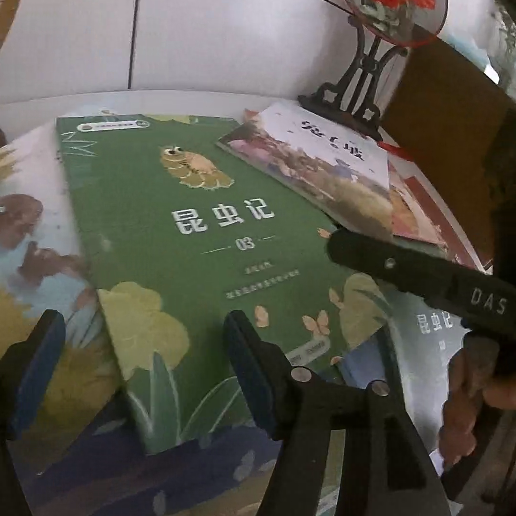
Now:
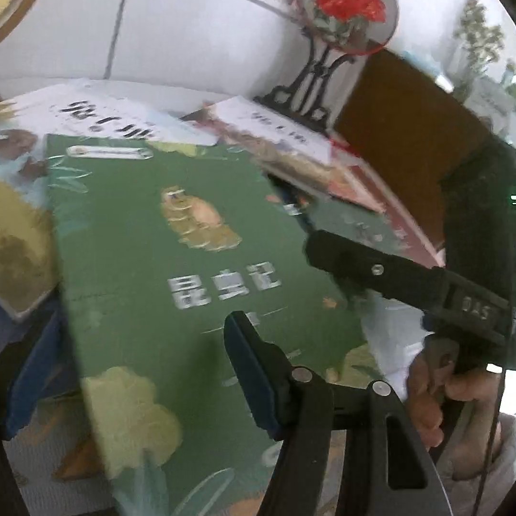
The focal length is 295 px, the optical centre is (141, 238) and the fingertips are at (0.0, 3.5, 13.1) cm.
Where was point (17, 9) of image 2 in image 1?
out of view
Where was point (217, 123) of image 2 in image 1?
[268, 141]
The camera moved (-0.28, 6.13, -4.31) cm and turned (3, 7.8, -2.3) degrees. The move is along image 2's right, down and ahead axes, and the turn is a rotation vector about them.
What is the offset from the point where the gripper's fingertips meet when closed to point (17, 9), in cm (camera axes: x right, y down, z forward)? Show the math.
Same point in image 1: out of view, so can't triangulate
Depth ≈ 16.2 cm
Right of the camera ≈ -9.6 cm
Down from the camera ≈ -17.8 cm
Offset = (right, down, depth) - fingertips = (-9.6, -17.8, 16.2) - (0.0, 3.5, 13.1) = (-9.6, -21.3, 3.1) cm
If I closed now, would that point be between the fingertips? no
